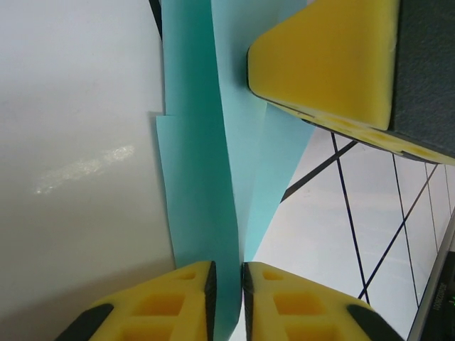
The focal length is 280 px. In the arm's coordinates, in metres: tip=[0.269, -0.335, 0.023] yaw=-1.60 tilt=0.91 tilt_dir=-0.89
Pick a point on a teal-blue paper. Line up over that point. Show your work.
Teal-blue paper: at (195, 177)
Where the gripper would land: (227, 273)
Error right in the image ≈ -0.011 m
Error up in the image ≈ 0.032 m
Image right, in the arm's axes = (cos(yaw), sin(yaw)) = (cos(-1.60), sin(-1.60)) = (-0.029, -1.000)
Image up, in the arm's axes = (-sin(yaw), cos(yaw)) = (1.000, -0.029)
Move = error right · image right + error up · image up = -0.011 · (-0.029, -1.000) + 0.032 · (1.000, -0.029) = (0.032, 0.010) m
Goal = tip + move = (0.269, -0.335) + (0.032, 0.010) = (0.301, -0.325) m
Length of the move = √(0.032² + 0.010²) = 0.034 m
Already lined up (within 0.02 m)? 0.034 ≥ 0.02, so no
